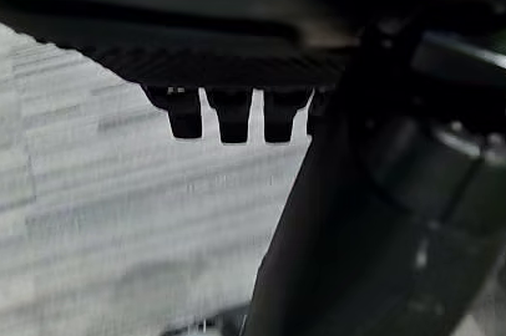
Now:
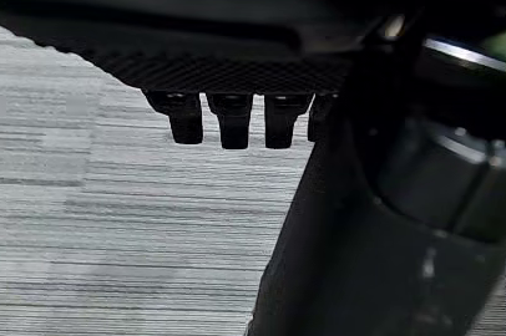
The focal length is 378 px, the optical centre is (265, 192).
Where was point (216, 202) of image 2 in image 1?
[171, 172]
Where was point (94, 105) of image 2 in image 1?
[16, 118]
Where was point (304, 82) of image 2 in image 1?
on the gripper
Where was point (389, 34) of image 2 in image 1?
on the gripper
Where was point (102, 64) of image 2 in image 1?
on the gripper
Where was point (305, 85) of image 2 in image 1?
on the gripper
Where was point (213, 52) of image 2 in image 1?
on the gripper
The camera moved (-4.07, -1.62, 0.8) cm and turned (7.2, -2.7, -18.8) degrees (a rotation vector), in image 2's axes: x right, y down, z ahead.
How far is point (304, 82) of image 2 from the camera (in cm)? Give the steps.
In image 1: it moves with the camera, so can't triangulate
Estimated depth: about 7.8 cm
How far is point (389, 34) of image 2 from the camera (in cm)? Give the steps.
In image 1: it moves with the camera, so can't triangulate
Estimated depth: about 5.5 cm
